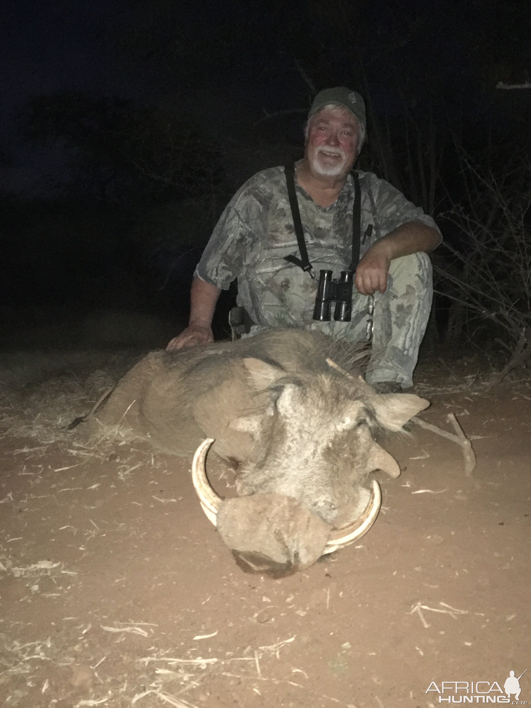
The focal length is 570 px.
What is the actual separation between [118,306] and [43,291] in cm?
188

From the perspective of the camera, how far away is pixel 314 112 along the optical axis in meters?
3.61

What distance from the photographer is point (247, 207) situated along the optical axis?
11.3 ft

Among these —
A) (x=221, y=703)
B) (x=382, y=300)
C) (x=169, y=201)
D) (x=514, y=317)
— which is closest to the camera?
(x=221, y=703)

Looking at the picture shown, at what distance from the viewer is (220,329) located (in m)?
10.3

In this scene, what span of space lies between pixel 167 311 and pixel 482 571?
11.9m

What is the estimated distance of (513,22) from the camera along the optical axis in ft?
16.1

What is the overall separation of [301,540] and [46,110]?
30.9 ft

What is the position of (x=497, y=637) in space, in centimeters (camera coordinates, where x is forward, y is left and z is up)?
(151, -61, -75)

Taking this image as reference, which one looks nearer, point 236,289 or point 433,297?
point 433,297

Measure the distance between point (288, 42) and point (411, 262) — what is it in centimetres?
392

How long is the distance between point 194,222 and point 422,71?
11.5ft

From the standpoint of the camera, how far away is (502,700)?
4.44 ft

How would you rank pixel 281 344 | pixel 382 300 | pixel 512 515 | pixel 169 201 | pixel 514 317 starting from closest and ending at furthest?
pixel 512 515, pixel 281 344, pixel 382 300, pixel 514 317, pixel 169 201

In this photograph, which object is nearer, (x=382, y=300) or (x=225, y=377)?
(x=225, y=377)

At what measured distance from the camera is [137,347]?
8.19m

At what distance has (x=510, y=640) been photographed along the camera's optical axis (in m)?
1.50

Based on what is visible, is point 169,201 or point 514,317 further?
point 169,201

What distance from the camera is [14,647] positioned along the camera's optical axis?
1.48m

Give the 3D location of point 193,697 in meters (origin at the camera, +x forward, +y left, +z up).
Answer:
(1.36, 0.17, -0.81)

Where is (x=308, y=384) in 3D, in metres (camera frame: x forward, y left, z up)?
(2.12, -0.16, -0.11)

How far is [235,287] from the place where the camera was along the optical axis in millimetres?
9898

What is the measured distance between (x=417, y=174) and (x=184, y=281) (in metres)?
8.37
